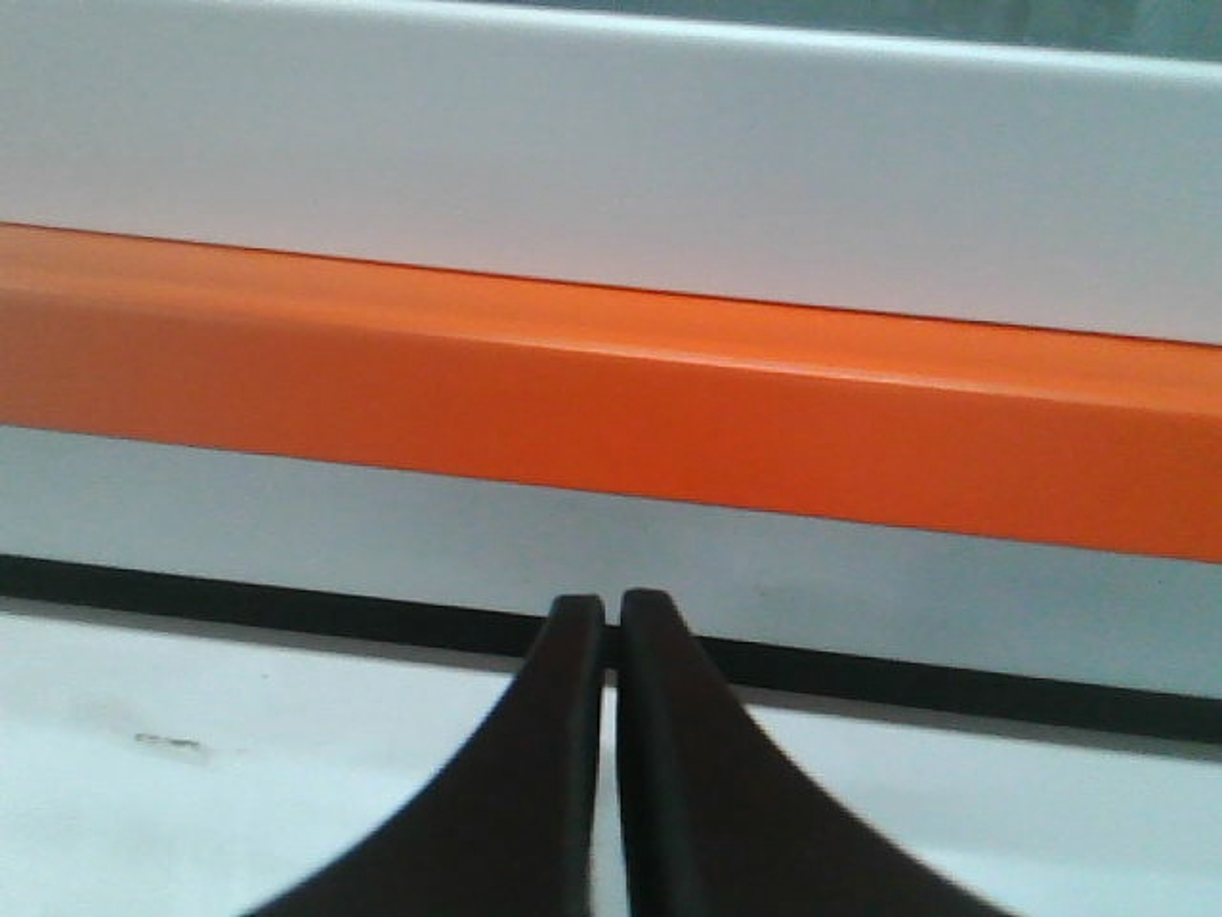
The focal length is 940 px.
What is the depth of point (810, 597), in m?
0.17
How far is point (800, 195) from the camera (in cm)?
13.8
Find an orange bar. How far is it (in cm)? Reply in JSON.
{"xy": [1024, 434], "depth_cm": 13.1}
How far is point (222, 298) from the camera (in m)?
0.14
